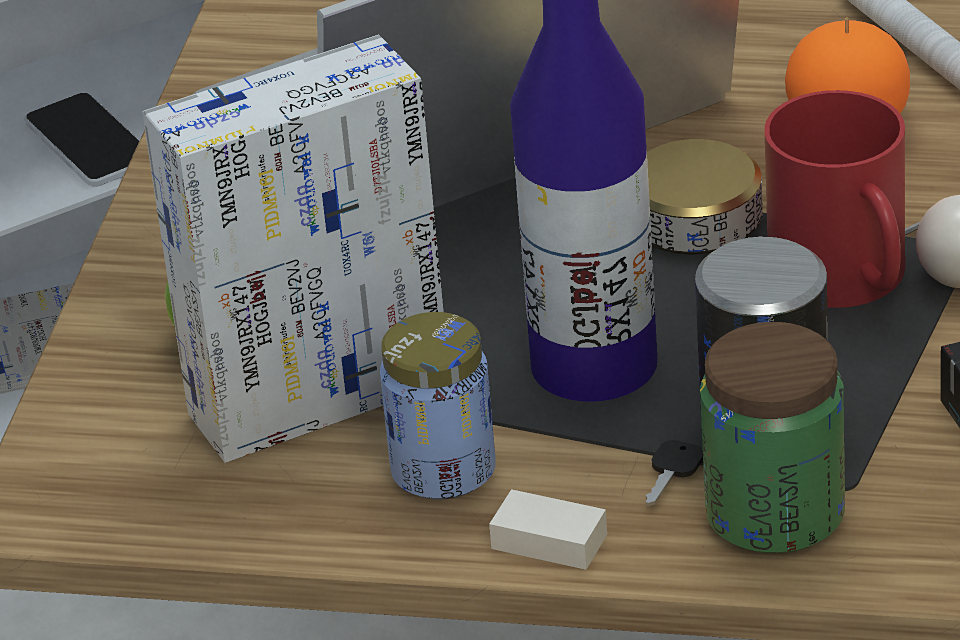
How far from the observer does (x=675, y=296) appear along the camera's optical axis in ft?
7.12

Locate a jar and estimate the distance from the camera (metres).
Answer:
(437,406), 1.984 metres

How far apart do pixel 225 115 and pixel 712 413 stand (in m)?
0.32

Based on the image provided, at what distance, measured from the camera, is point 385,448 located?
2.07 meters

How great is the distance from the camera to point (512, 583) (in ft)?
6.46

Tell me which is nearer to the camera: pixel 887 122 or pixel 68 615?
pixel 887 122

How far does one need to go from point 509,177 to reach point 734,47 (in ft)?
0.57

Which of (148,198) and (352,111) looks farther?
(148,198)

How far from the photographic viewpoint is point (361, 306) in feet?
6.74

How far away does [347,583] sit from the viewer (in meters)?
1.98

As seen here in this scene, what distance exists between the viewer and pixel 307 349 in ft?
6.73

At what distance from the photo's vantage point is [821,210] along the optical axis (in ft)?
6.92

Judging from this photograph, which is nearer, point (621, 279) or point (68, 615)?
point (621, 279)

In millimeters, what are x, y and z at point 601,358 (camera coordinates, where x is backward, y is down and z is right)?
(-2072, 23, 71)

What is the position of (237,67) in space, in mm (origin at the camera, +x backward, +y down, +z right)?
(-2425, -173, -166)

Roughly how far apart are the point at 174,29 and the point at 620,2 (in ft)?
4.29

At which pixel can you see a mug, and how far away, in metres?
[840,189], 2.097 metres

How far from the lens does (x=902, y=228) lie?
84.51 inches

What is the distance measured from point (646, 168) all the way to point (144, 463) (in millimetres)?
342
